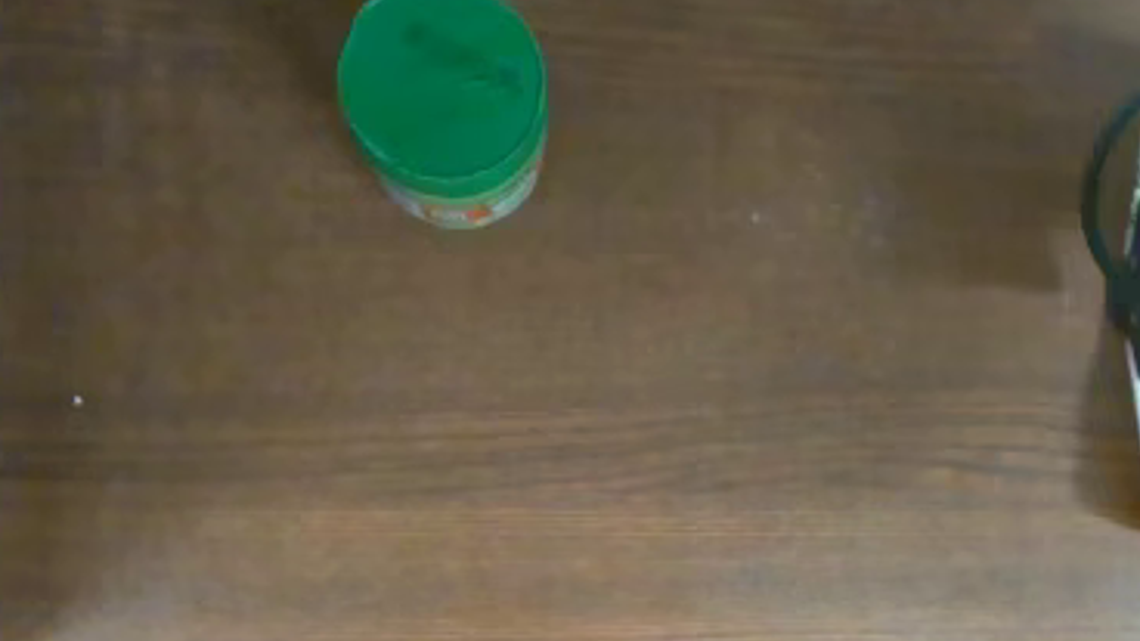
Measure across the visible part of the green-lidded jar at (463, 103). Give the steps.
Real size ≈ 6.4 cm
Edges: (342, 103), (546, 103)
Apparent size = 546 − 342 = 204 px
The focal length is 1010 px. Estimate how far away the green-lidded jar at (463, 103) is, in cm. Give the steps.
Depth = focal length × real size ÷ apparent size = 1010 × 6.4 ÷ 204 = 31.7 cm
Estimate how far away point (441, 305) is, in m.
0.407
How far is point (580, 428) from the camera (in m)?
0.417
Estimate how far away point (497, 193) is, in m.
0.359
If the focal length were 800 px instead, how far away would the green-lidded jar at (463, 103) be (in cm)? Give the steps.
Depth = focal length × real size ÷ apparent size = 800 × 6.4 ÷ 204 = 25.1 cm
